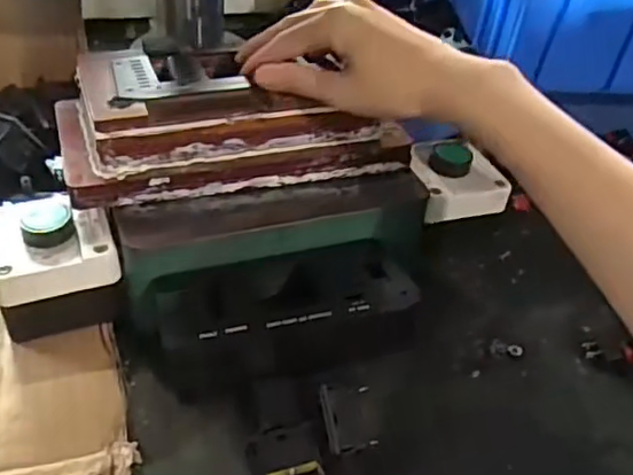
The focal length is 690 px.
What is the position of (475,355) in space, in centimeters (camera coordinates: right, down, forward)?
(9.7, 7.2, 42.2)

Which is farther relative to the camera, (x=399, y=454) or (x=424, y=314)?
(x=424, y=314)

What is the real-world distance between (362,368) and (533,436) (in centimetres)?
10.1

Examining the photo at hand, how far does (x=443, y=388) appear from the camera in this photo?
1.312 feet

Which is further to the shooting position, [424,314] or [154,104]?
[424,314]

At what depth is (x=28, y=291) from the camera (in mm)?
372

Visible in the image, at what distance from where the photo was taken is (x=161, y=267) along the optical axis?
0.39 metres

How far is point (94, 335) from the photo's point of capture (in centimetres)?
40.2

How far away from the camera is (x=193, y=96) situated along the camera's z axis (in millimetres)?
408

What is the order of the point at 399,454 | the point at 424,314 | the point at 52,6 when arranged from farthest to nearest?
the point at 52,6, the point at 424,314, the point at 399,454

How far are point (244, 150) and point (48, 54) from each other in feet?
0.74

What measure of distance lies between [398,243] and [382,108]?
10.1 centimetres

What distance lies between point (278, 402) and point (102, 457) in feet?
0.30

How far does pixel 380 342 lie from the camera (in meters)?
0.39

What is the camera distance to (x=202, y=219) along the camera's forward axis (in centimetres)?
39.2

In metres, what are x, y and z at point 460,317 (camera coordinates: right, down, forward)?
(0.092, 0.051, 0.445)

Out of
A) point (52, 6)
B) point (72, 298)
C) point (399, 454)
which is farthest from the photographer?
point (52, 6)

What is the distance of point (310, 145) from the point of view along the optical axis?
0.43m

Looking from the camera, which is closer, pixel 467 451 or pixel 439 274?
pixel 467 451

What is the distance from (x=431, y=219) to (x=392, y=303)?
86 mm

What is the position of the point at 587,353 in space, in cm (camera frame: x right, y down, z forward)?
(16.6, 7.1, 42.5)

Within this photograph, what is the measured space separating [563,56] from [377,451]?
28.3cm

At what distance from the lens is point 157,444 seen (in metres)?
0.36
